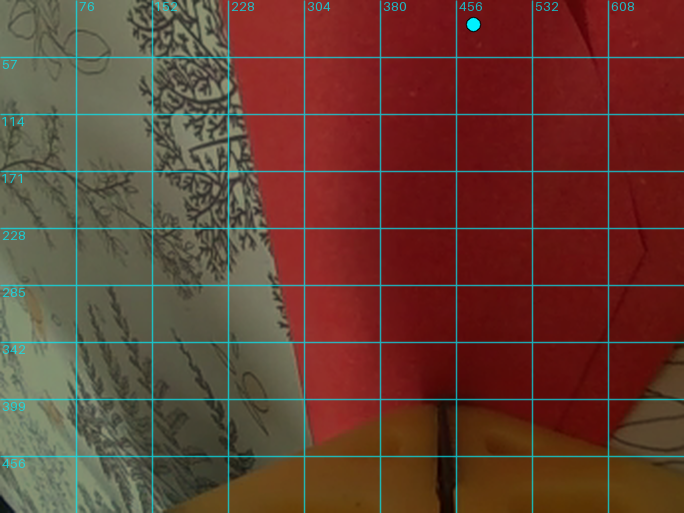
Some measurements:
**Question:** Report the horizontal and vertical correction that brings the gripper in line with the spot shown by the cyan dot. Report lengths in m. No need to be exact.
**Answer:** right by 0.00 m, then up by 0.05 m

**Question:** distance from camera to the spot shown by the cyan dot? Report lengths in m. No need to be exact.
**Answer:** approx. 0.07 m

